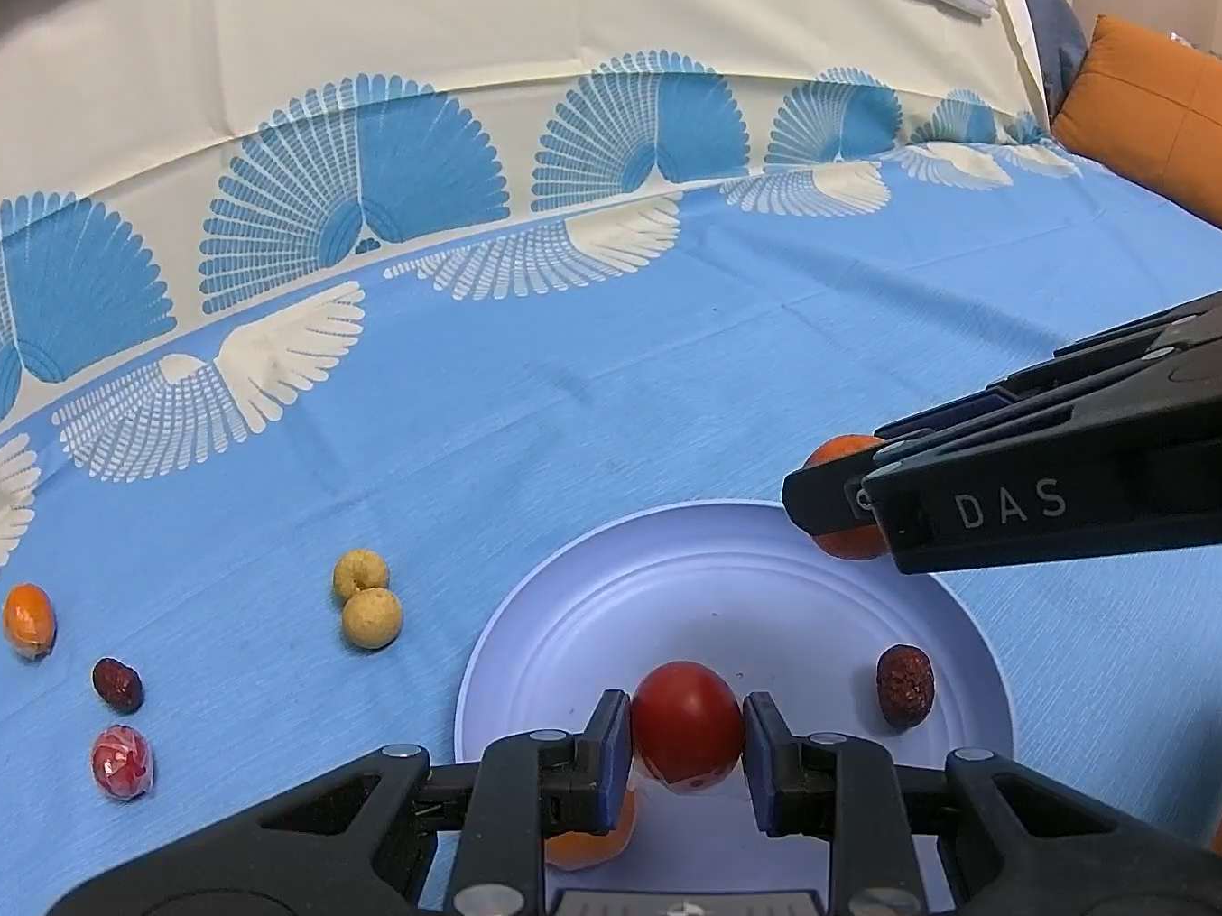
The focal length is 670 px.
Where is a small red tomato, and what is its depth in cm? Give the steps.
Pixel: (688, 729)
Endpoints: (670, 662), (702, 788)
Size in pixels = √((702 − 670)² + (788 − 662)²) = 130 px
Real size ≈ 3.0 cm
Distance from the camera = focal length × real size ÷ size in pixels = 670 × 3.0 ÷ 130 = 15.5 cm
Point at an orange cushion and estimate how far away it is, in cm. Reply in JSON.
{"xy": [1163, 114], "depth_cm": 86.3}
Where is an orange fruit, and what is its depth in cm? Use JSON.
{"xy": [572, 851], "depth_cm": 18.1}
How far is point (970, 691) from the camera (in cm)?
24.4
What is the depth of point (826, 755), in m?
0.104
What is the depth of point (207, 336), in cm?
40.7
